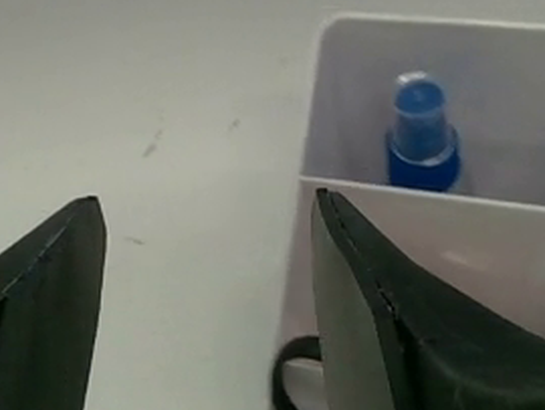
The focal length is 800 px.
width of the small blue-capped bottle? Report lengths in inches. The small blue-capped bottle has a width of 0.8 inches.
